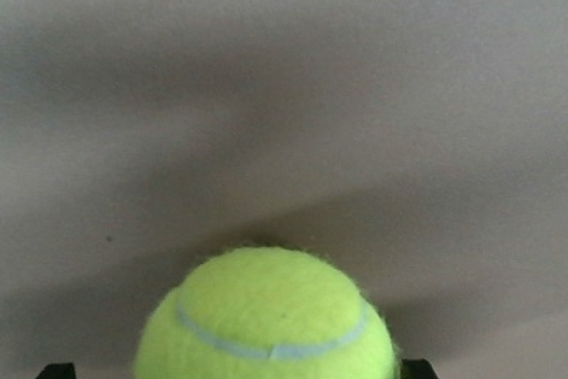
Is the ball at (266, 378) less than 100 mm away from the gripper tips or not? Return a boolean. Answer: true
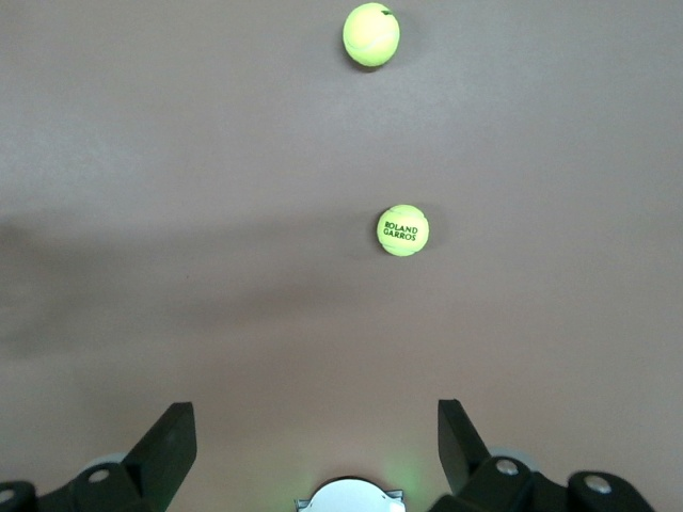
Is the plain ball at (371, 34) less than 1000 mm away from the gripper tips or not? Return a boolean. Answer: true
